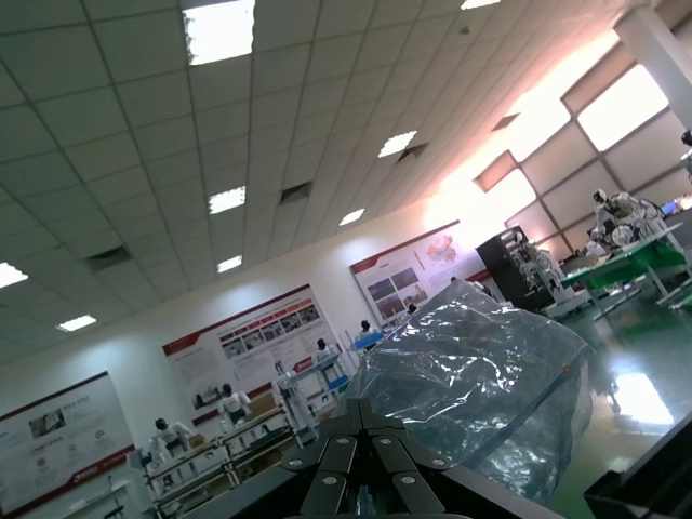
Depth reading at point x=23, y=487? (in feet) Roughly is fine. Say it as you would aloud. eighteen feet
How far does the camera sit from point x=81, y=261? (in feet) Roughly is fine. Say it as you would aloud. sixteen feet
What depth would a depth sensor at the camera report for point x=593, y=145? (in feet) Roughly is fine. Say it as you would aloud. twenty-one feet
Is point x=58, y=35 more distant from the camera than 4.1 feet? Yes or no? yes
